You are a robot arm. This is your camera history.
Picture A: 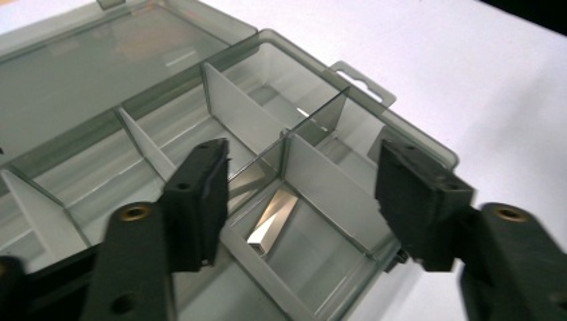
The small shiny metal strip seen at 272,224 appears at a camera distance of 149 millimeters.
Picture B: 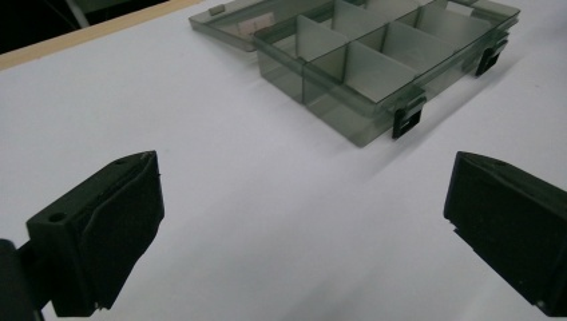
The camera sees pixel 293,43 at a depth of 276 millimeters.
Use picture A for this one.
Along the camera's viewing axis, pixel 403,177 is 83 millimeters out.
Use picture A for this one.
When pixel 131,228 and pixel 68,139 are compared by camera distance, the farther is pixel 68,139.
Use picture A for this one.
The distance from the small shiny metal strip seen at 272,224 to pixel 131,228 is 91 millimeters.
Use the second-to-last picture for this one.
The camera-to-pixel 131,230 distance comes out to 64 millimeters.
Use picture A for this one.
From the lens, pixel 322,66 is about 164 millimeters away.
